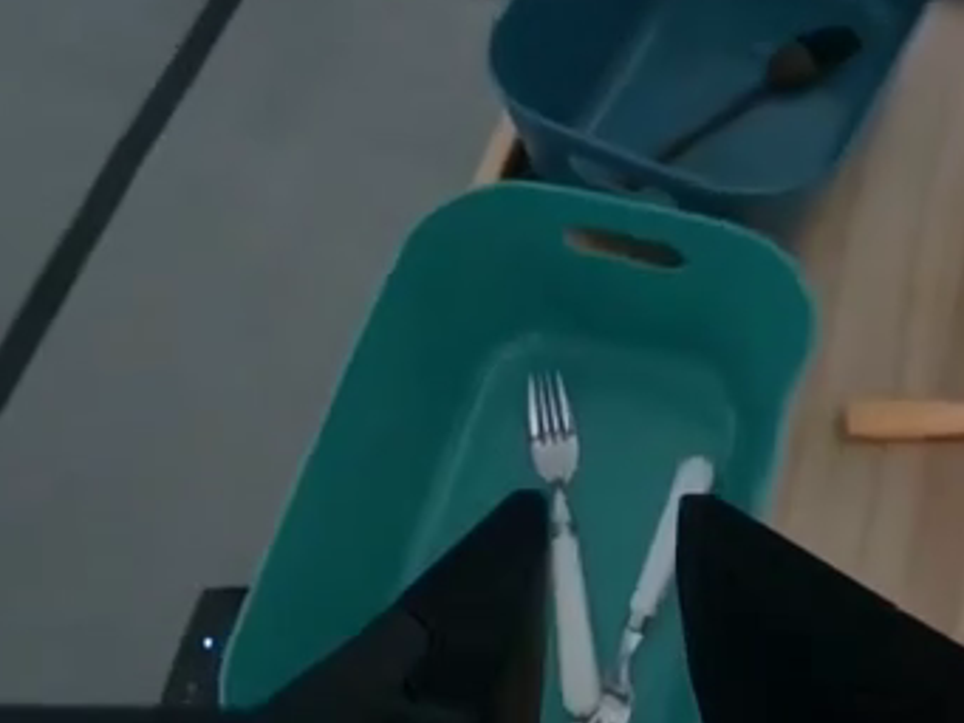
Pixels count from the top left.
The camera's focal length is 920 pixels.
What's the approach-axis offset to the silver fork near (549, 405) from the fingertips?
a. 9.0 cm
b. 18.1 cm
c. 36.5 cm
c.
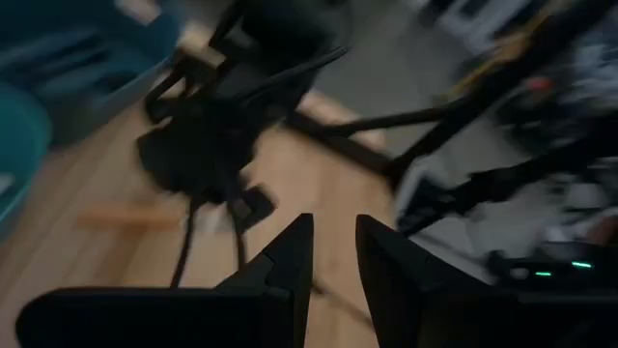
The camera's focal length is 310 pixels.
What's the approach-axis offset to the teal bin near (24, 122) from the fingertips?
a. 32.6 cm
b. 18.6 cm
b.
